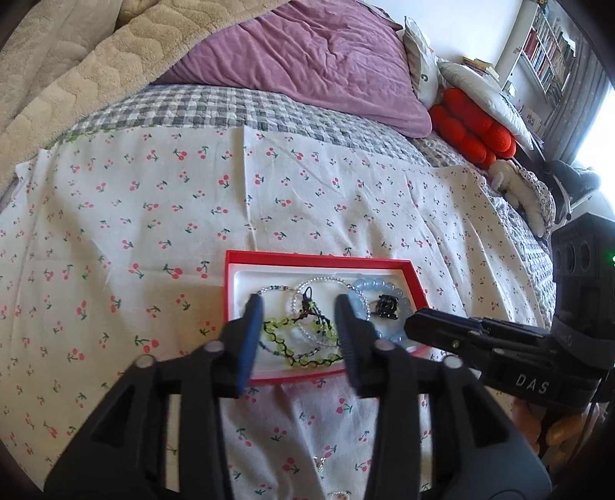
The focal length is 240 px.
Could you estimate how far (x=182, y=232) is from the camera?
8.16 inches

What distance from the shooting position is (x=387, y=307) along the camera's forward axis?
0.191m

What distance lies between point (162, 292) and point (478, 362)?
22.5 cm

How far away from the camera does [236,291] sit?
16.2cm

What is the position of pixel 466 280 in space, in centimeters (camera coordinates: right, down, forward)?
(26.8, 6.1, 30.3)

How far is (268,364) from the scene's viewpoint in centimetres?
13.3

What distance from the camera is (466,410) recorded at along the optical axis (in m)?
0.040

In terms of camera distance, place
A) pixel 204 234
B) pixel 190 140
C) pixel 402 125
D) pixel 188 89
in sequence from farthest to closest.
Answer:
pixel 402 125, pixel 188 89, pixel 190 140, pixel 204 234

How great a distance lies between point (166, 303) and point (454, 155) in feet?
2.656

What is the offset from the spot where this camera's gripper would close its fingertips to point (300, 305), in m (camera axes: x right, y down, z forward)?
(0.003, 0.013, 0.046)

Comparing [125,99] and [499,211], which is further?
[499,211]

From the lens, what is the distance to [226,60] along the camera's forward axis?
364 mm

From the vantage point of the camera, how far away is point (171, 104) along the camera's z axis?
0.921 feet

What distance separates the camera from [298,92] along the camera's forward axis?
1.498 feet

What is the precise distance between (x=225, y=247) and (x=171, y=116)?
0.221 m

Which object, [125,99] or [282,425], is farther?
[125,99]

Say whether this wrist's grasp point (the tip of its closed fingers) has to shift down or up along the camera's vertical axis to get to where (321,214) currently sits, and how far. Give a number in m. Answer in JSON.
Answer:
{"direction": "up", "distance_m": 0.069}

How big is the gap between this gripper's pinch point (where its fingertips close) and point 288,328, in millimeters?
38

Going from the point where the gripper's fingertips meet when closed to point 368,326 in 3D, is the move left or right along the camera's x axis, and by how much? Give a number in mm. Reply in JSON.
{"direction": "right", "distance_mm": 29}

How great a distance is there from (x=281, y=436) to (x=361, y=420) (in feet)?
0.229

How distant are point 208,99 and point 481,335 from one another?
1.430 feet

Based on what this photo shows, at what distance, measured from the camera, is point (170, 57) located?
0.297m

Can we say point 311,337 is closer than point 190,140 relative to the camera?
Yes

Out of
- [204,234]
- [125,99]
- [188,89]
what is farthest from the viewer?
[188,89]

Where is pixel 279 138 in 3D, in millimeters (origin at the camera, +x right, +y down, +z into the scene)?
(-24, -141, 298)

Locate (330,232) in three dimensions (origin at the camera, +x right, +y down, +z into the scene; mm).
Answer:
(38, -11, 267)

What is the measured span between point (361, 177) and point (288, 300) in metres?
0.244
